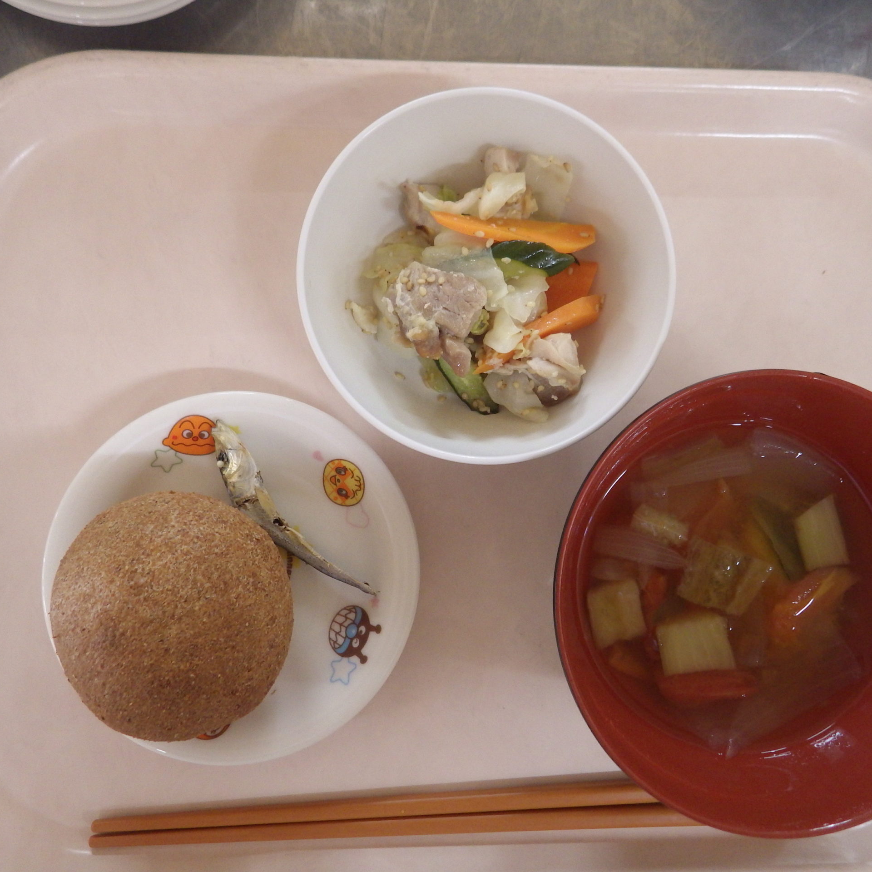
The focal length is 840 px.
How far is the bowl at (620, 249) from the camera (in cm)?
26.5
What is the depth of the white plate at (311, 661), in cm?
27.1
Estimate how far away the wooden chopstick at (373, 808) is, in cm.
27.5
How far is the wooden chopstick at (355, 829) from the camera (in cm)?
27.5
